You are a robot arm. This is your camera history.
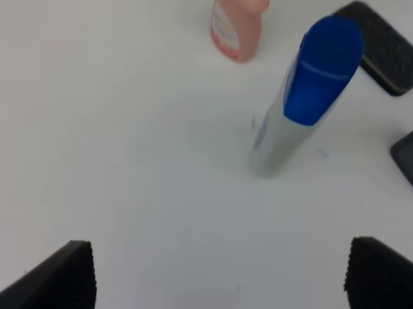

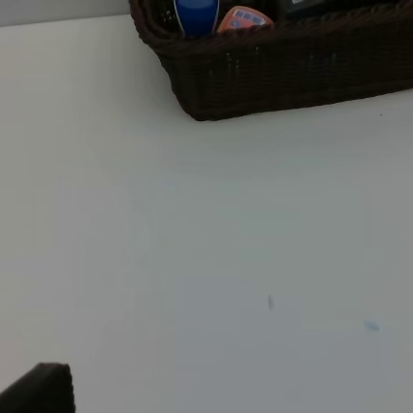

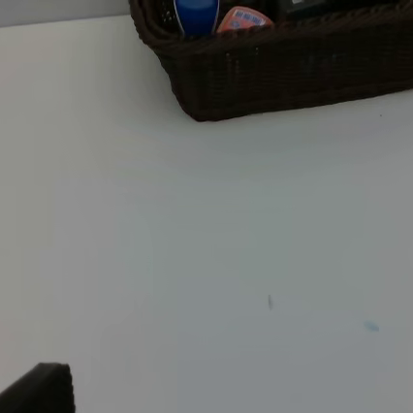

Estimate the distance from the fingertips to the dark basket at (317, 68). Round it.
Roughly 15 in.

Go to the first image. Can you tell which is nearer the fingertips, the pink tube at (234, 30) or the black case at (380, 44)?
The pink tube.

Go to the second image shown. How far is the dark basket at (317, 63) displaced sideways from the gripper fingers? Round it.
Right by 2 in.

